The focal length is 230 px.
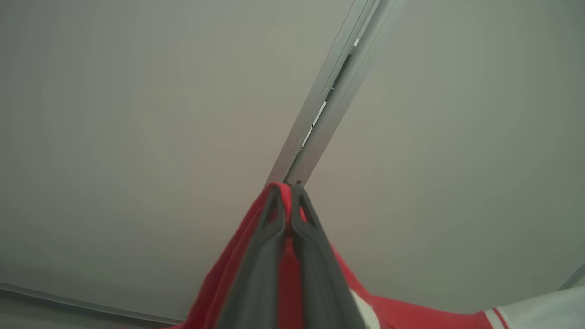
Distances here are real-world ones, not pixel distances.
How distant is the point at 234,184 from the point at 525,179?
0.657m

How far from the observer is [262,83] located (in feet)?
1.127

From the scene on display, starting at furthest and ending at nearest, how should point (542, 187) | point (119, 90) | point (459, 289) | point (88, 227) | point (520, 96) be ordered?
point (459, 289) → point (542, 187) → point (520, 96) → point (88, 227) → point (119, 90)

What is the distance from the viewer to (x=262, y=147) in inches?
15.09

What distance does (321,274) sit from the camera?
0.064 meters

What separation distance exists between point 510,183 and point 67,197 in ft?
2.857

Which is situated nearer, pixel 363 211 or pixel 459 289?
pixel 363 211

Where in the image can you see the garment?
(413, 318)

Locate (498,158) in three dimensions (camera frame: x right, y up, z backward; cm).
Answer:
(44.3, 1.3, -48.4)

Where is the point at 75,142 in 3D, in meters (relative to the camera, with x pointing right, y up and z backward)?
(-0.305, 0.031, -0.317)

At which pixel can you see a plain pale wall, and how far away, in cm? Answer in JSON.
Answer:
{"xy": [132, 113], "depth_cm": 32.0}

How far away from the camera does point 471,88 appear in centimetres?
41.3

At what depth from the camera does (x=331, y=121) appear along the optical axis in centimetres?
39.7

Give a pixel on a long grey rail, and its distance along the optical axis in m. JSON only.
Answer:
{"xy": [329, 90], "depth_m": 0.376}

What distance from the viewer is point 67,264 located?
38.5 cm

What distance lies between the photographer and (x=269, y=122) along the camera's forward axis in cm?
36.9

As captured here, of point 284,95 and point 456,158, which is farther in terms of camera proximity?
point 456,158

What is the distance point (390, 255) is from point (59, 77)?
67.1cm

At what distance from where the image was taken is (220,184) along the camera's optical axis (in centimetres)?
38.9

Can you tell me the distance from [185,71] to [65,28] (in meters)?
0.141
